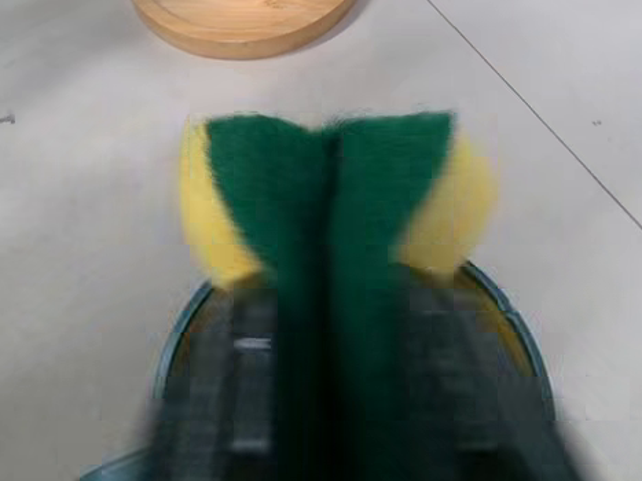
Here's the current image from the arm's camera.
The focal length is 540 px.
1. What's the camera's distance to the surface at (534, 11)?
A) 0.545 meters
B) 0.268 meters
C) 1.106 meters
B) 0.268 meters
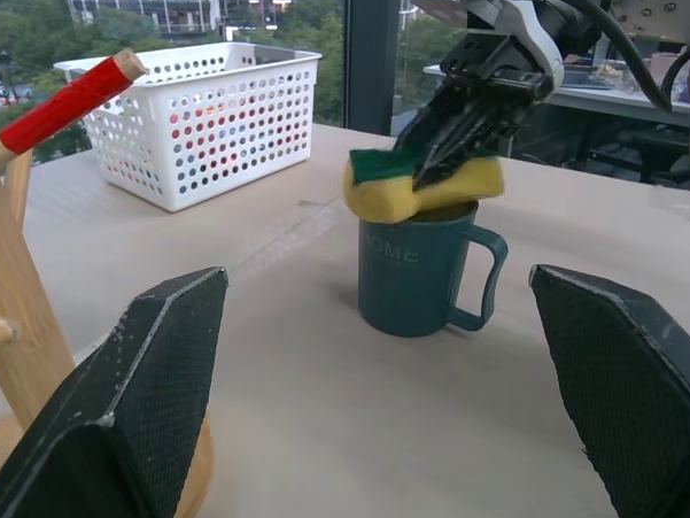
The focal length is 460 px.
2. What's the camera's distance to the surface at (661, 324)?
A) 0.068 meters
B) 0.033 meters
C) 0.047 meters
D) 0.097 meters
A) 0.068 meters
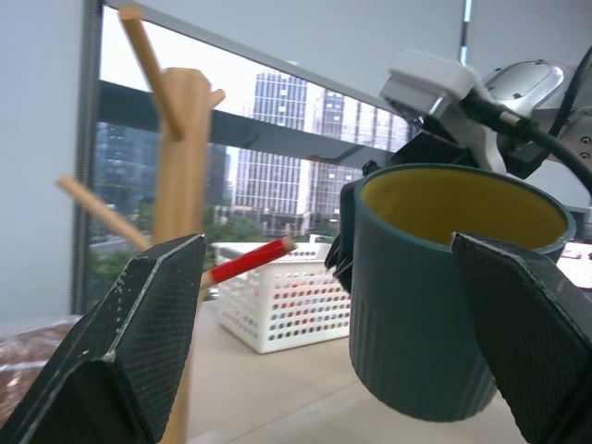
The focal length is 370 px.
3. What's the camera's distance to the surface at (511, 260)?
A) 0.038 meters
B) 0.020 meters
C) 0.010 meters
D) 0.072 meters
D) 0.072 meters
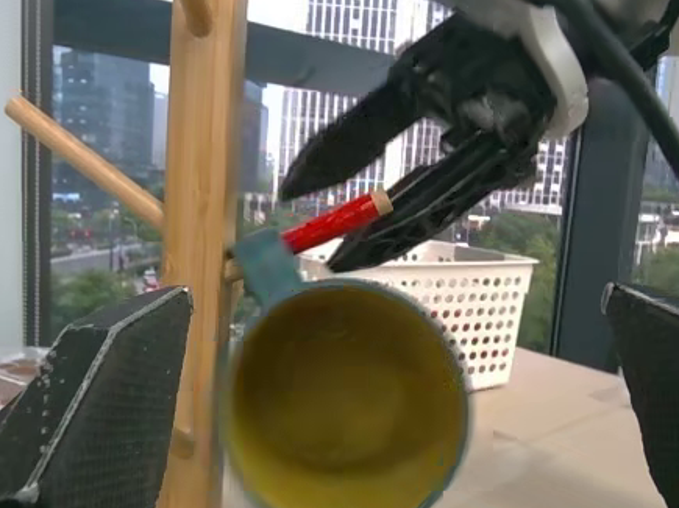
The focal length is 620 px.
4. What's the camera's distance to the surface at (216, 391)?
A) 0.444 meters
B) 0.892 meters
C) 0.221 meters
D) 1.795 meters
C) 0.221 meters
